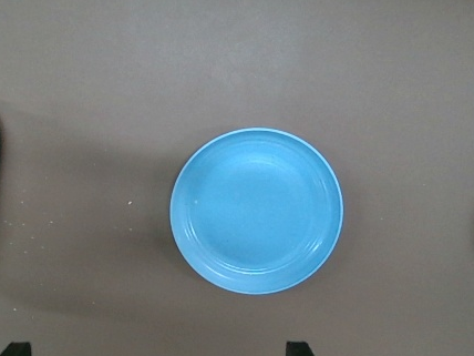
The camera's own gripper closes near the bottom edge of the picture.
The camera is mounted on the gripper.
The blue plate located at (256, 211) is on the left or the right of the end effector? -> That's right.
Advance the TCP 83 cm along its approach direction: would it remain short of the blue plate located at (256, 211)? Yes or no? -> No
